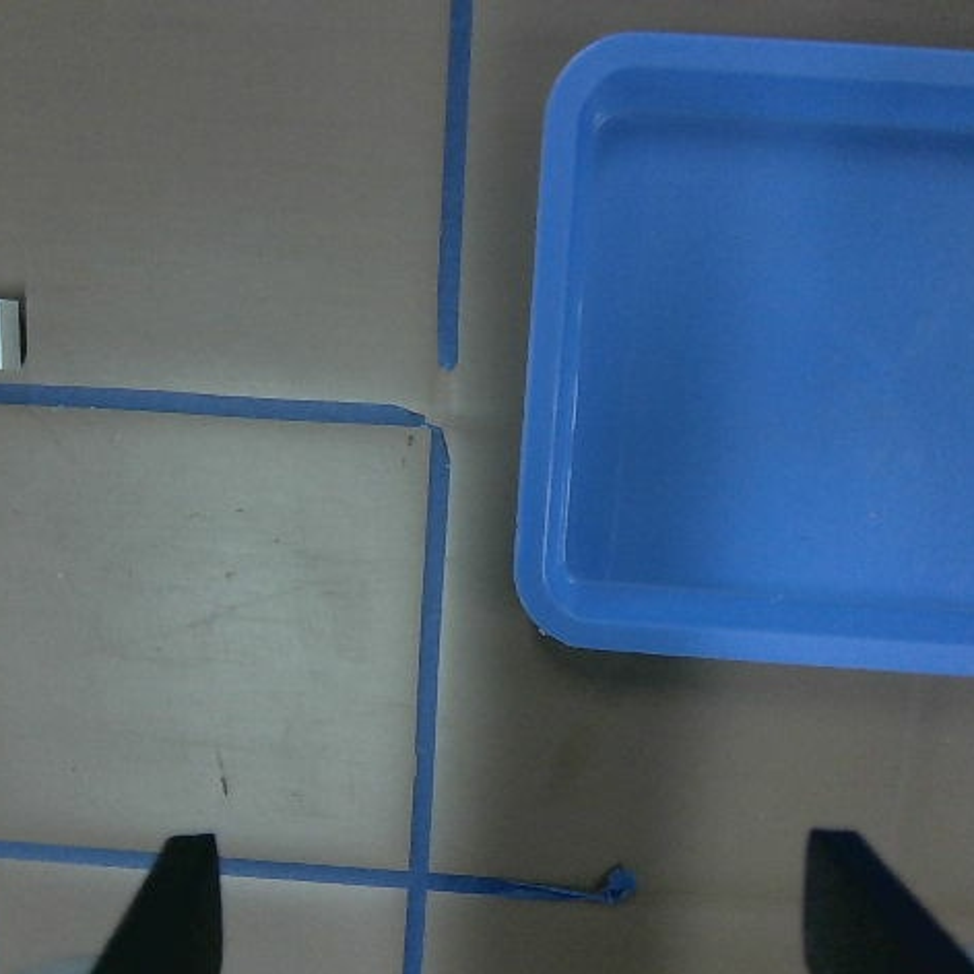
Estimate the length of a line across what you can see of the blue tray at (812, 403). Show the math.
Real span ≈ 26.7 cm
Edge pixels: (803, 662), (842, 46)
Span in the image = sqrt((842 - 803)^2 + (662 - 46)^2) = 617 px
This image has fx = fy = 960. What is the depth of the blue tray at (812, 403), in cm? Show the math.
Distance from the camera = focal length * real span / span in the image = 960 * 26.7 / 617 = 41.5 cm
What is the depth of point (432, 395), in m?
0.46
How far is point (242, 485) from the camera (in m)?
0.47
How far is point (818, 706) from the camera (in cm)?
47.6
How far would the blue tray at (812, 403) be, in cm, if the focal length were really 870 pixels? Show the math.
Distance from the camera = focal length * real span / span in the image = 870 * 26.7 / 617 = 37.6 cm
